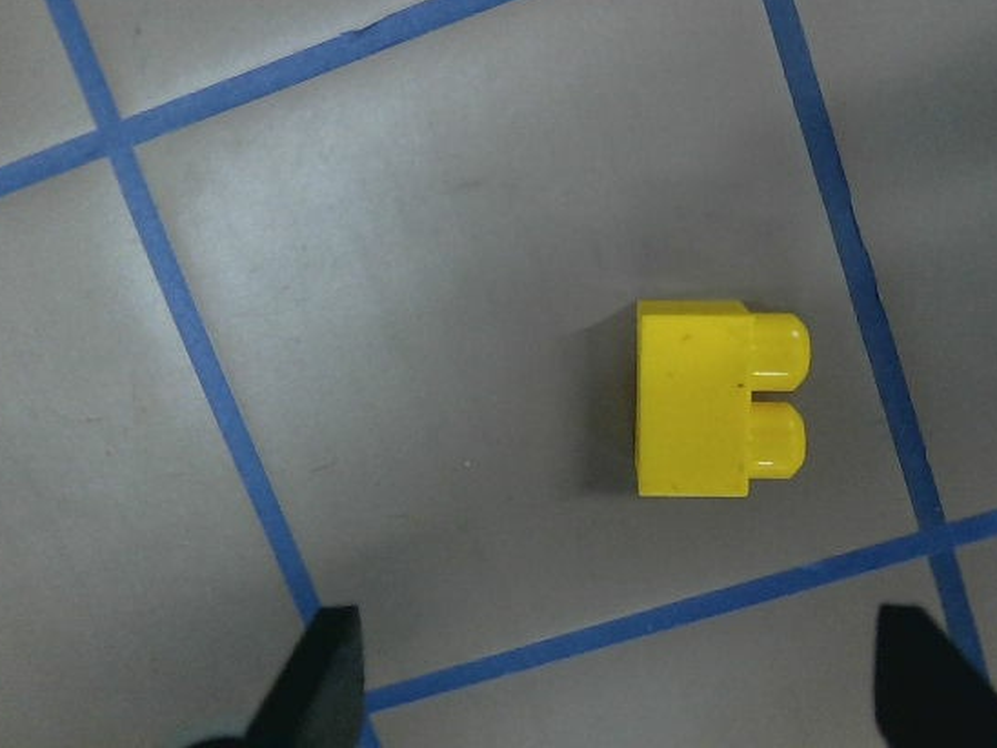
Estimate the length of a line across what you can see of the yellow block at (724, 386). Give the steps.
Physical size ~ 6.6 cm
Edges: (724, 301), (724, 495)
Apparent size = 495 - 301 = 194 px
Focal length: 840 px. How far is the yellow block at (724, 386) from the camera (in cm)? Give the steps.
Depth = focal length * physical size / apparent size = 840 * 6.6 / 194 = 28.6 cm
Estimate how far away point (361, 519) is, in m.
0.328
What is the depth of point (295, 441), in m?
0.324
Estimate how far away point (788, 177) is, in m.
0.296
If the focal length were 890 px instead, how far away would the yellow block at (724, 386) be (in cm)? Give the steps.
Depth = focal length * physical size / apparent size = 890 * 6.6 / 194 = 30.3 cm
